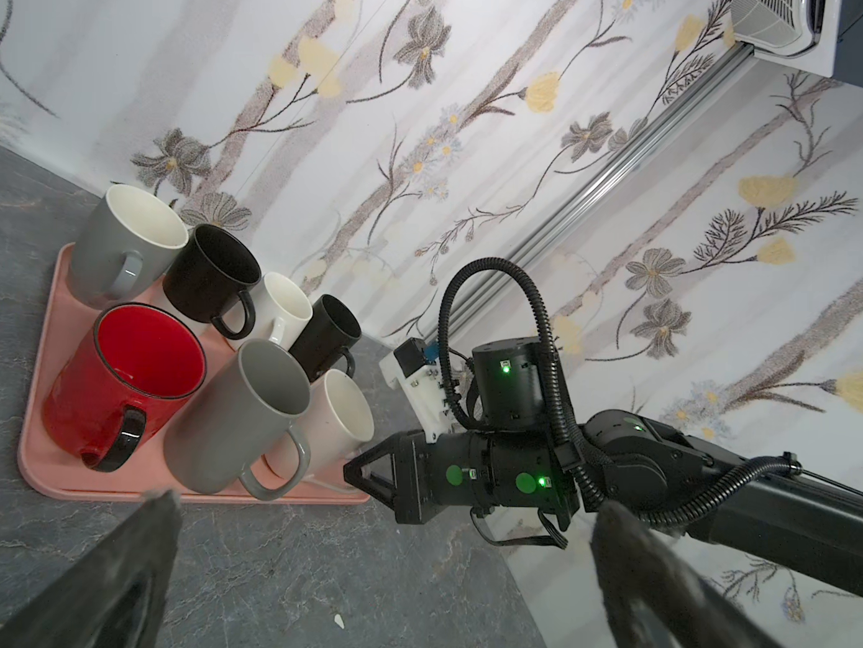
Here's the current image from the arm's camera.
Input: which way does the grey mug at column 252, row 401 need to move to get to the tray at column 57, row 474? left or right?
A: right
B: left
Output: B: left
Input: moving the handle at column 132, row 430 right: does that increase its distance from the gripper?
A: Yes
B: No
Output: B: No
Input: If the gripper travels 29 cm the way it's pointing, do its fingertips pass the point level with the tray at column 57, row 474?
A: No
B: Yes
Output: B: Yes
